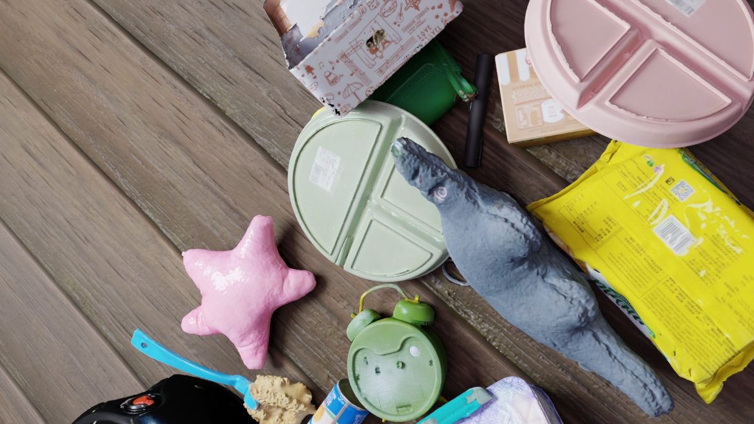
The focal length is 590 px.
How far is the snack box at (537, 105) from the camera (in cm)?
63.1
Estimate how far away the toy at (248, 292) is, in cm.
78.2
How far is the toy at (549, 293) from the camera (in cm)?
59.8
